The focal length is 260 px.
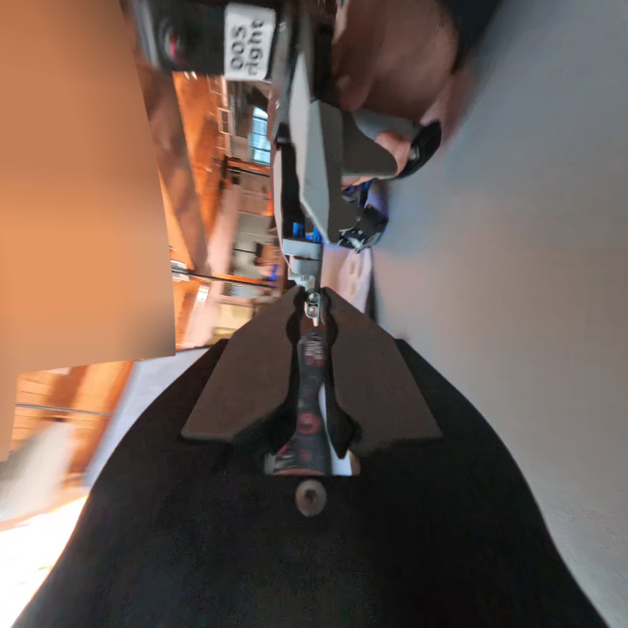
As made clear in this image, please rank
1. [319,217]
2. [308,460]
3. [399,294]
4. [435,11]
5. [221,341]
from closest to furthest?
[221,341], [319,217], [435,11], [399,294], [308,460]

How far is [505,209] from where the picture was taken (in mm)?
143

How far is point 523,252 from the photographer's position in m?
0.129

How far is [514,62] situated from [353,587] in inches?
9.55

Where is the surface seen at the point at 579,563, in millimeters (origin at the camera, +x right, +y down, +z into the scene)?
(92, 87, 92)

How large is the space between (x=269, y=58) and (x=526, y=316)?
0.745 feet

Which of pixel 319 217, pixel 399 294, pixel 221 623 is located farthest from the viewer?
pixel 399 294

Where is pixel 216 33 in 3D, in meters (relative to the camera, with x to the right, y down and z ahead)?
(-0.059, -0.168, 0.158)

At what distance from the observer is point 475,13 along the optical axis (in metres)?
0.170

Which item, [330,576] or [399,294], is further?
[399,294]

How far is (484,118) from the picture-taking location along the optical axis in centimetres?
17.0

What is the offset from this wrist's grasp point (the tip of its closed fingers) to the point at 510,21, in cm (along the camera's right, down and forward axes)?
(11.9, -16.1, 0.7)

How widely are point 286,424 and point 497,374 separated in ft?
0.388

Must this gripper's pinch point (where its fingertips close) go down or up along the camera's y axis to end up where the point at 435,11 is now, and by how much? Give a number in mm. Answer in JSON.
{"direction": "up", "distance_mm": 166}

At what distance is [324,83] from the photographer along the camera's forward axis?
0.400 feet

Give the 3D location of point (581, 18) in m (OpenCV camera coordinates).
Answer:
(0.119, -0.131, 0.117)

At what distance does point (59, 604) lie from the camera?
0.130ft

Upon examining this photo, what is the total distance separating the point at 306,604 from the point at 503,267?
15.8 cm

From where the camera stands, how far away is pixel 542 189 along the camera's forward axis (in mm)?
124

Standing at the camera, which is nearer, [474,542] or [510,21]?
[474,542]

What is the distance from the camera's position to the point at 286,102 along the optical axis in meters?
0.163

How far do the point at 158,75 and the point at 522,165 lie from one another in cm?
495.9

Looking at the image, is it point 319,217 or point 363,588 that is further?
point 319,217

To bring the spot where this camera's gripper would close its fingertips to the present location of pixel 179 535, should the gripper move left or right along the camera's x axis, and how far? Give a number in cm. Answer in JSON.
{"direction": "left", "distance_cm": 2.3}

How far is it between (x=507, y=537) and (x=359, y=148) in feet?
0.525

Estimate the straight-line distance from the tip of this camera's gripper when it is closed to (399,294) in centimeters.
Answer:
12.3

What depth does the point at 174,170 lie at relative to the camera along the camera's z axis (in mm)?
4441
